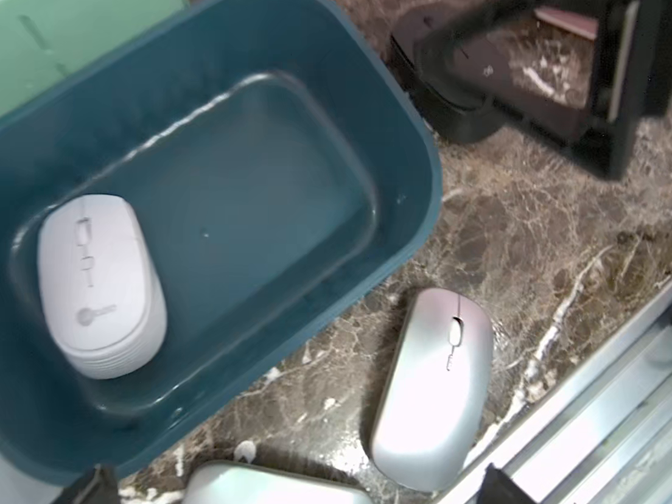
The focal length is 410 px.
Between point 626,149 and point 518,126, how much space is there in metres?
0.032

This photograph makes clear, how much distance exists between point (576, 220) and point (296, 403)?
0.741 ft

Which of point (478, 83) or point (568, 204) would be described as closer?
point (478, 83)

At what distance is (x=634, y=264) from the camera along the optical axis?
1.007 ft

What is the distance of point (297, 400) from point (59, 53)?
0.746 ft

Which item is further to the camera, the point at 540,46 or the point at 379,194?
the point at 540,46

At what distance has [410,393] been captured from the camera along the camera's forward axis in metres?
0.243

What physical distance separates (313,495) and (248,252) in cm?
13.6

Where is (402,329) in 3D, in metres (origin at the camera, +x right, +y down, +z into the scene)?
(0.039, 0.045, 0.256)

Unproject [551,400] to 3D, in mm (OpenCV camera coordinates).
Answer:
(137, 90, 278)

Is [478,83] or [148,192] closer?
[478,83]

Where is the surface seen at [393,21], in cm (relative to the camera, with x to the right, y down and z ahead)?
(3.9, -15.6, 30.3)

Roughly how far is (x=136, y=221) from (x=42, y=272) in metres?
0.055

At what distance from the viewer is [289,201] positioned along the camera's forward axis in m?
0.264

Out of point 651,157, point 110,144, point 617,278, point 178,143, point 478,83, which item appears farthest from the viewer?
point 651,157

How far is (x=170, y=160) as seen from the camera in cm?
25.4

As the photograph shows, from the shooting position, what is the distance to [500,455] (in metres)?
0.266

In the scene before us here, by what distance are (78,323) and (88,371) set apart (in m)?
0.026

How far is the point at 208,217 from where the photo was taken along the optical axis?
9.93 inches

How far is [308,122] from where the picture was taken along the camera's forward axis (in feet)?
0.906

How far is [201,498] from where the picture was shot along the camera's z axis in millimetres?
213

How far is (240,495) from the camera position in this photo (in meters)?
0.214

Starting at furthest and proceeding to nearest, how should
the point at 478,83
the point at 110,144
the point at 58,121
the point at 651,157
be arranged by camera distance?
1. the point at 651,157
2. the point at 110,144
3. the point at 58,121
4. the point at 478,83
